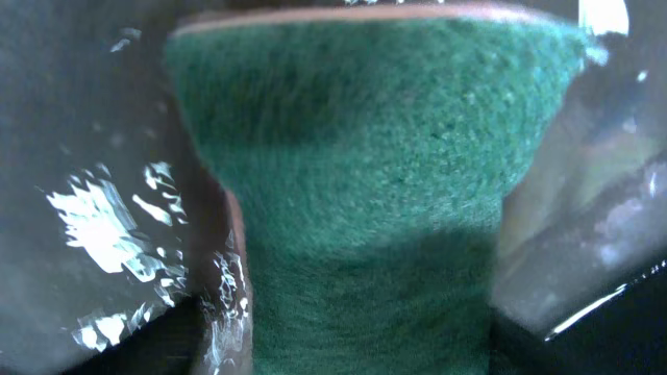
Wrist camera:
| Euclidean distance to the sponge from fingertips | 5.6 centimetres |
